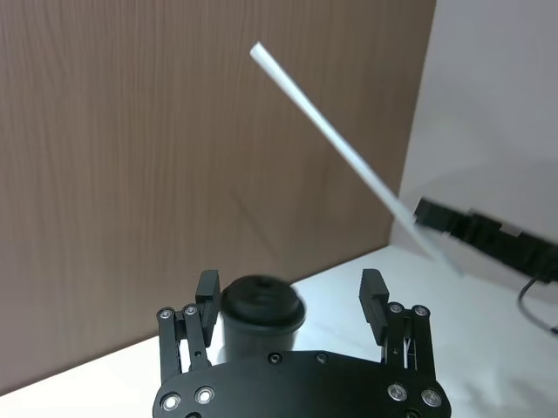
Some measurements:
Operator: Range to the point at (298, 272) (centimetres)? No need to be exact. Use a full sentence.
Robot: The point at (298, 272) lies at roughly 61 cm from the camera.
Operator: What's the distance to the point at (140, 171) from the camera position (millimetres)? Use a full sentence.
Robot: The point at (140, 171) has a depth from the camera of 361 mm.
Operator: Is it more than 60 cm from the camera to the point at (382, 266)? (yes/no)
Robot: Yes.
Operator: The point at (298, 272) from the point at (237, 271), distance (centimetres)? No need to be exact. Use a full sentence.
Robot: Taking depth into account, the point at (298, 272) and the point at (237, 271) are 14 cm apart.
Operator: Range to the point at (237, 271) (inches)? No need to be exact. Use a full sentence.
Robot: The point at (237, 271) has a depth from the camera of 20 in.
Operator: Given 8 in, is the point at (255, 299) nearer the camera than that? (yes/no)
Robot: No.
